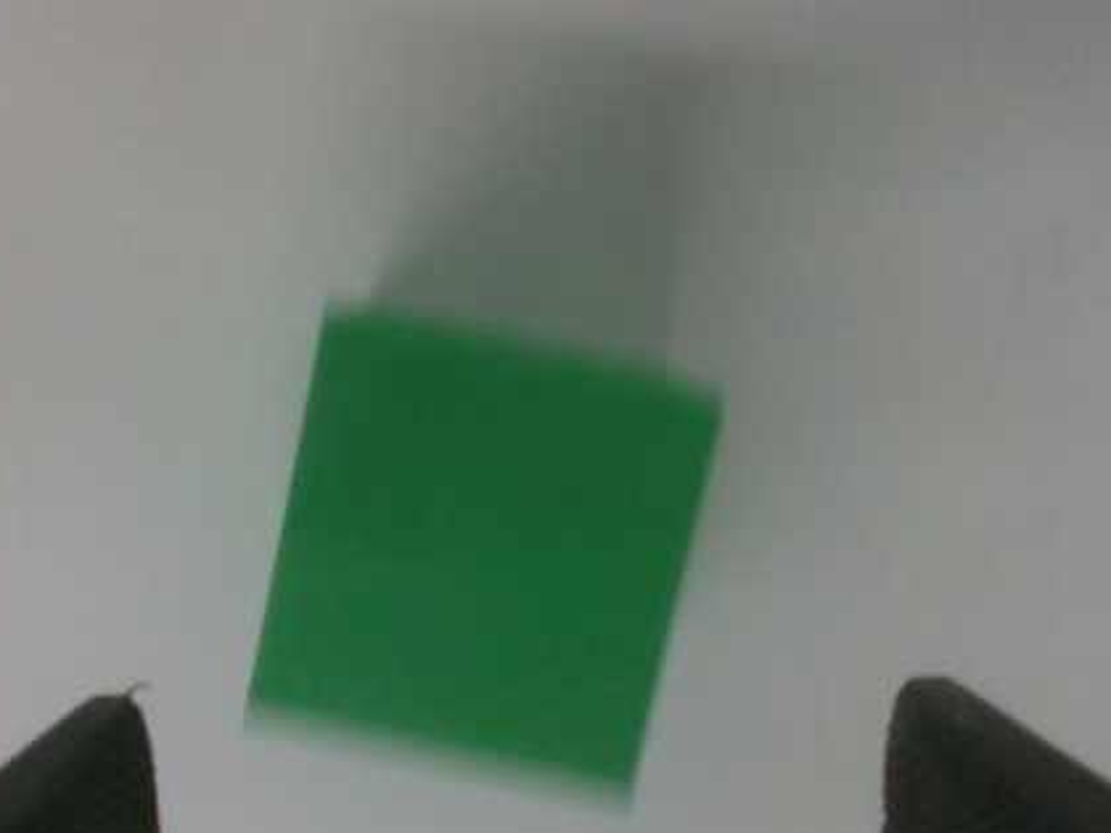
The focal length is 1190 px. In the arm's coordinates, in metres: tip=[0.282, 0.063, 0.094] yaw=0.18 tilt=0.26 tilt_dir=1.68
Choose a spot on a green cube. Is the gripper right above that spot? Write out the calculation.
Green cube: at (503, 464)
Spot straight below the gripper: (513, 680)
Error right in the picture ≈ 0.000 m
Error up in the picture ≈ 0.026 m
Picture right, in the arm's axes = (cos(yaw), sin(yaw)) = (cos(0.18), sin(0.18)) = (0.984, 0.179)
Picture up, in the arm's axes = (-sin(yaw), cos(yaw)) = (-0.179, 0.984)
Move = error right × picture right + error up × picture up = 0.000 × (0.984, 0.179) + 0.026 × (-0.179, 0.984) = (-0.005, 0.026) m
New position = tip + move = (0.282, 0.063) + (-0.005, 0.026) = (0.277, 0.089) m
Length of the move = √((-0.005)² + 0.026²) = 0.026 m
Lined up (within 0.02 m)? 0.026 ≥ 0.02, so no
